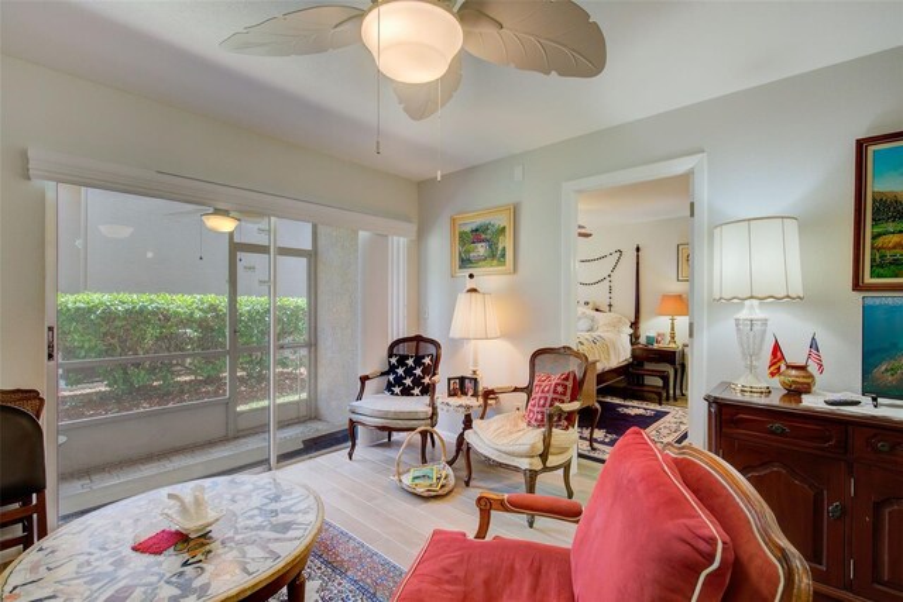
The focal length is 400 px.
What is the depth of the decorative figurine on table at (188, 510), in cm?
147.4
